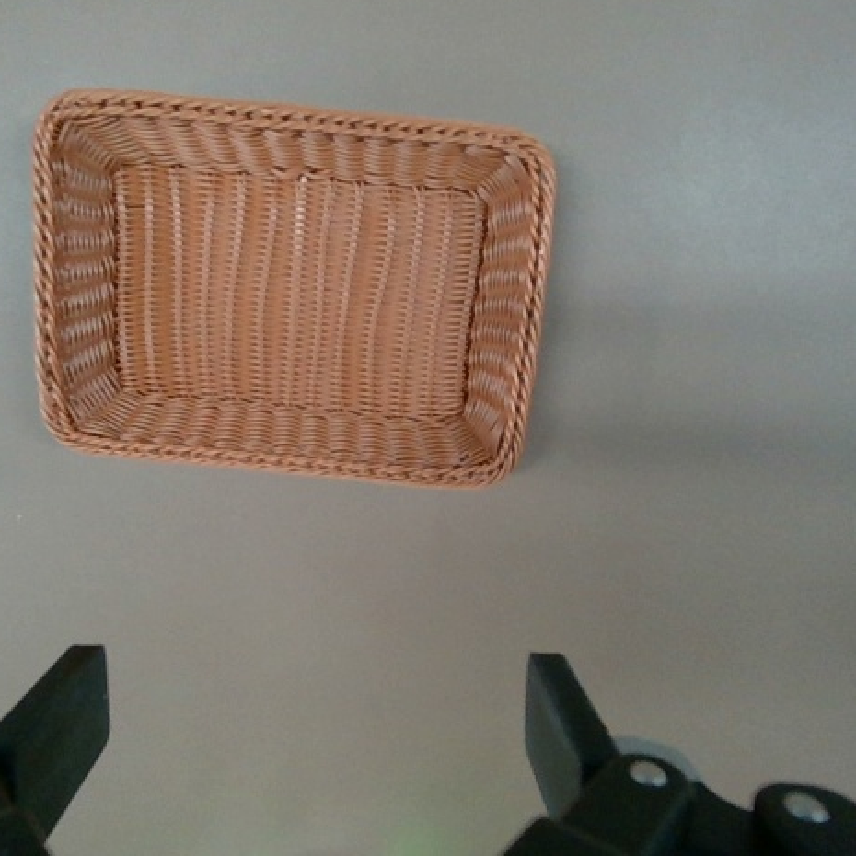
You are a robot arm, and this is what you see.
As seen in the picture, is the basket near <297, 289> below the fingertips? No.
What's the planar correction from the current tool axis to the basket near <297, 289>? 4.0 cm left and 12.9 cm up.
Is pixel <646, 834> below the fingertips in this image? Yes.
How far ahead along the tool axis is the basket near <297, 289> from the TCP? 38.9 cm.
